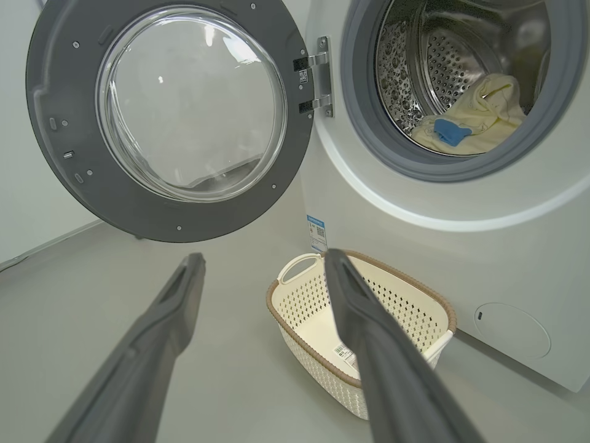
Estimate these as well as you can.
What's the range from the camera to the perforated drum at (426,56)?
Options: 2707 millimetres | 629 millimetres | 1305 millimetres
629 millimetres
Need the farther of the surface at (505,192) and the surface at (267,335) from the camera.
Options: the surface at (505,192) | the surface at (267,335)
the surface at (267,335)
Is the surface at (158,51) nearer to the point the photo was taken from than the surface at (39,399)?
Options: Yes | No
Yes
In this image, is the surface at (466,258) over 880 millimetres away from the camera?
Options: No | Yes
No
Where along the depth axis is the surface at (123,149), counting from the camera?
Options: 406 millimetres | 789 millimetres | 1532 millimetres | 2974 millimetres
406 millimetres
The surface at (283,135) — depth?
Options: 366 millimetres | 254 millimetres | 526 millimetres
526 millimetres
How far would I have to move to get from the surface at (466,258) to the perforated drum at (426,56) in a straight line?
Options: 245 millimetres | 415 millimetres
415 millimetres
